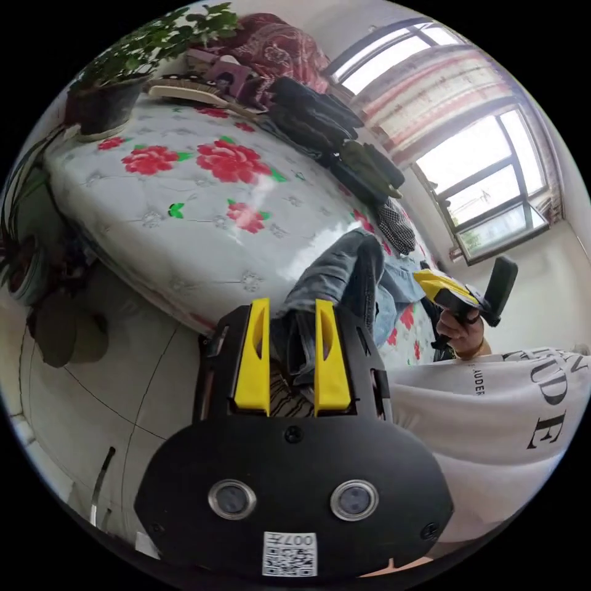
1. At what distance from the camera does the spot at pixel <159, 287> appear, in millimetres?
255
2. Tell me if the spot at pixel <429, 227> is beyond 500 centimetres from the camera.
no
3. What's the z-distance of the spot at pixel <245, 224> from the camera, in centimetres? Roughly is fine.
33
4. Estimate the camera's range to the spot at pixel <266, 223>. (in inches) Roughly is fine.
15
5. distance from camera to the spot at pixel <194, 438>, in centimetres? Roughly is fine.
4
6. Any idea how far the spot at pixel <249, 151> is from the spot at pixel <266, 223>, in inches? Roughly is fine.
13
